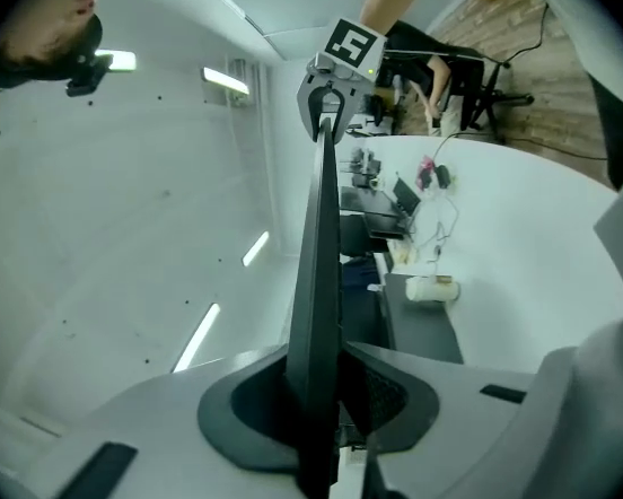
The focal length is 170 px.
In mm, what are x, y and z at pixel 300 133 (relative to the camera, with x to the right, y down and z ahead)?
(-237, -2602, 3468)

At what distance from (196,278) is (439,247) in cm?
331.0

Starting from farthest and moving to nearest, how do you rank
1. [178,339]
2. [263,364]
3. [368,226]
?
[178,339]
[368,226]
[263,364]

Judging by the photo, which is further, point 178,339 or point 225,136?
point 225,136

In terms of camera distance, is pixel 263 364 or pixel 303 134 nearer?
pixel 263 364

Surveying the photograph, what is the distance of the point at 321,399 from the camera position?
0.067m

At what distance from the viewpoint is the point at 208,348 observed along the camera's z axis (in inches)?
102.76

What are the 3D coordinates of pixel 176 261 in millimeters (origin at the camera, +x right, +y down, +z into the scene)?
(-2118, 159, 2279)

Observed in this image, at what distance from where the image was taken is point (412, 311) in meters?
0.554

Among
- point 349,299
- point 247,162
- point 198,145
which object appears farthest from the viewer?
point 247,162

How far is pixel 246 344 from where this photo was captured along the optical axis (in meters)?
3.021

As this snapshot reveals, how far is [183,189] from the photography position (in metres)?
2.359

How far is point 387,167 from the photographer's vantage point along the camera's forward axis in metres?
1.530

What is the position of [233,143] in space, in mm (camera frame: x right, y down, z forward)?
(-1764, -2419, 3386)

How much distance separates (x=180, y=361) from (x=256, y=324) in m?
1.974

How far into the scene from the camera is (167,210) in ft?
6.922

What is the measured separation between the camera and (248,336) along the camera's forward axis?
3.168 meters

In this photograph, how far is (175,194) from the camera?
2.229 metres

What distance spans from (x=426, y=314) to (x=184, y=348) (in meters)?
2.498

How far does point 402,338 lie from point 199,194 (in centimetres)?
344.3

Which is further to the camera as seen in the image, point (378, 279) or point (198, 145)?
point (198, 145)

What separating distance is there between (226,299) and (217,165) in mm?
2781

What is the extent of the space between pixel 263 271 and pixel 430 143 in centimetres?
460.1
